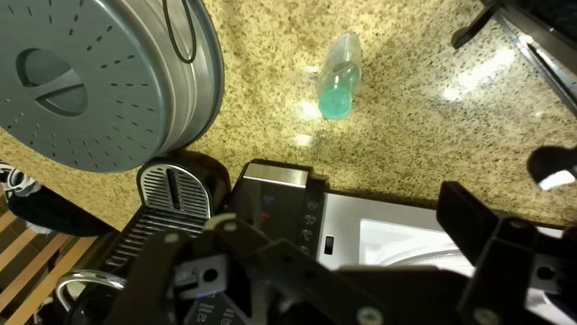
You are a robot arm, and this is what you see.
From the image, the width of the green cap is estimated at 0.02 meters.
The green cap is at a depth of 0.22 meters.
